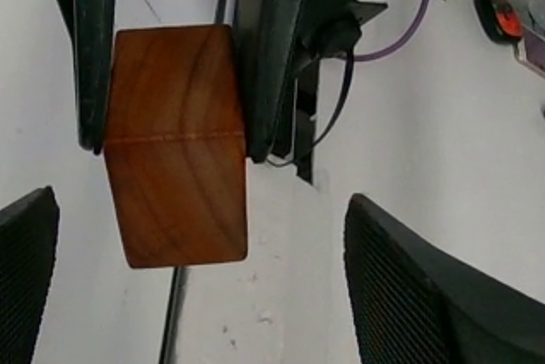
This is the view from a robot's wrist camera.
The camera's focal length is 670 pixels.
The real width of the dark brown grained wooden cube at 175,135 is roughly 1.1 inches.
The true length of the dark brown grained wooden cube at 175,135, not its pixel size, is 2.2 inches.
